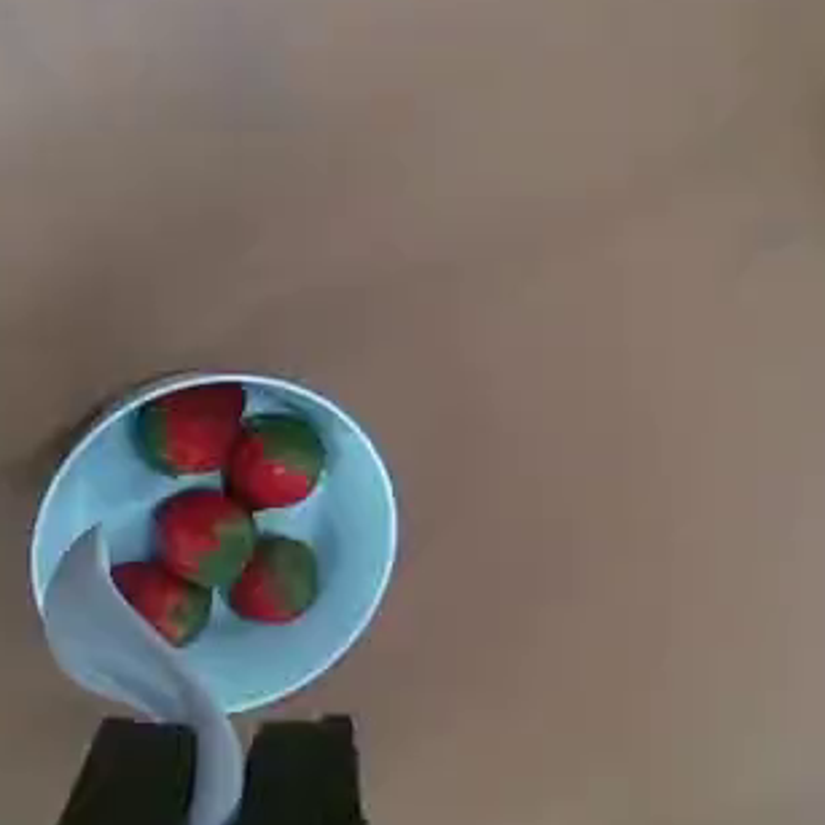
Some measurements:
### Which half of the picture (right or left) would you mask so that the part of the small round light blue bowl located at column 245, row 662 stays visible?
right

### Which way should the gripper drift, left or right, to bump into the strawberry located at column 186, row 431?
left

